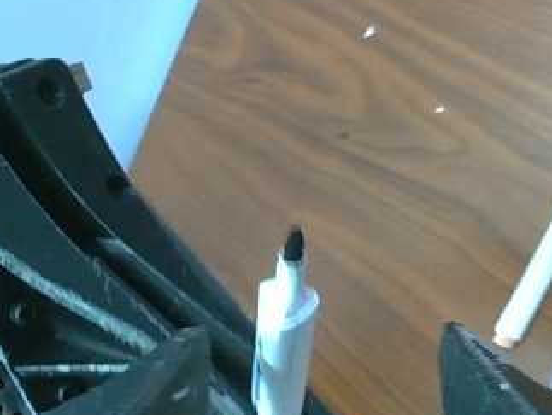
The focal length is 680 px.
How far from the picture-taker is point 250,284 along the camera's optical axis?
0.498m

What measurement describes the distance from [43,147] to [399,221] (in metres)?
0.259

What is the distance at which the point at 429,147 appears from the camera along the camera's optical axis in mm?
394

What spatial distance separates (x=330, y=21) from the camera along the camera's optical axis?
1.576 feet

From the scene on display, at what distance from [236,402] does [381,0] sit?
0.347m

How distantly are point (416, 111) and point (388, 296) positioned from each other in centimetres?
11.3

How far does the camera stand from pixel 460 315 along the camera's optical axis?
35.7 cm

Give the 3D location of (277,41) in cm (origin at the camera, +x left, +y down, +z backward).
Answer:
(-0.2, -12.5, -52.2)

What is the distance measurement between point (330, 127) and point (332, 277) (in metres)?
0.103

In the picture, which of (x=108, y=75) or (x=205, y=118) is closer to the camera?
(x=205, y=118)

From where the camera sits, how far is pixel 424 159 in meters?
0.396

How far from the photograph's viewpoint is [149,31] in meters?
0.649

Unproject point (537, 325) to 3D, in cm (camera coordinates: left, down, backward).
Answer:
(-13.0, 5.9, -32.3)

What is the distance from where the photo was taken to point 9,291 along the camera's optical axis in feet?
0.589

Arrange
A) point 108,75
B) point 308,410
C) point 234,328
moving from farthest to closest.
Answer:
point 108,75 > point 308,410 > point 234,328

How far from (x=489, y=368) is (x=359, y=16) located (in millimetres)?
384

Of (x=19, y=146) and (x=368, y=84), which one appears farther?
(x=368, y=84)

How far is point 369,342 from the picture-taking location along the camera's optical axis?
0.402m

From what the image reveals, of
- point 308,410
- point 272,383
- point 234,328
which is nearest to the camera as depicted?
point 272,383

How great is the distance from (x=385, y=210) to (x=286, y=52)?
16.6 centimetres

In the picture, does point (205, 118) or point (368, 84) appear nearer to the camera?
point (368, 84)

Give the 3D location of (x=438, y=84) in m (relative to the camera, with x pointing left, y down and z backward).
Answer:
(-0.096, -0.072, -0.398)

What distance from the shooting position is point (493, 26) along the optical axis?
376mm
